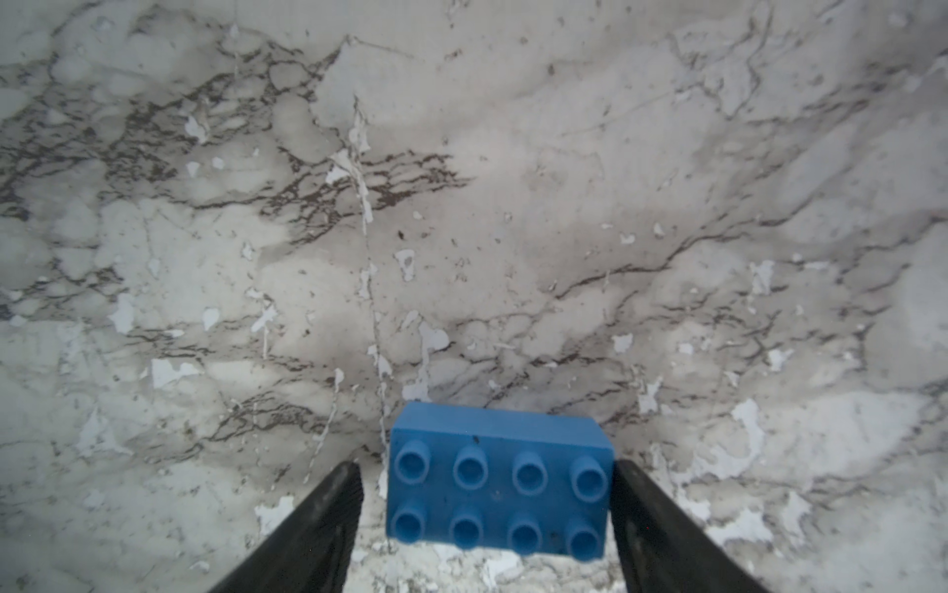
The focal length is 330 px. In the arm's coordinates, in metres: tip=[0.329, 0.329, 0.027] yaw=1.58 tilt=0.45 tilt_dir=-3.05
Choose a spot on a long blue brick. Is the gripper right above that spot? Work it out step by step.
Long blue brick: at (500, 493)
Spot straight below the gripper: (478, 484)
Error right in the image ≈ 0.006 m
Error up in the image ≈ -0.001 m
Image right, in the arm's axes = (cos(yaw), sin(yaw)) = (cos(1.58), sin(1.58)) = (-0.009, 1.000)
Image up, in the arm's axes = (-sin(yaw), cos(yaw)) = (-1.000, -0.009)
Move = error right × image right + error up × image up = 0.006 × (-0.009, 1.000) + (-0.001) × (-1.000, -0.009) = (0.001, 0.006) m
New position = tip + move = (0.329, 0.329) + (0.001, 0.006) = (0.330, 0.335) m
Distance to move = √(0.001² + 0.006²) = 0.006 m
Lined up (within 0.02 m)? 0.006 < 0.02, so yes
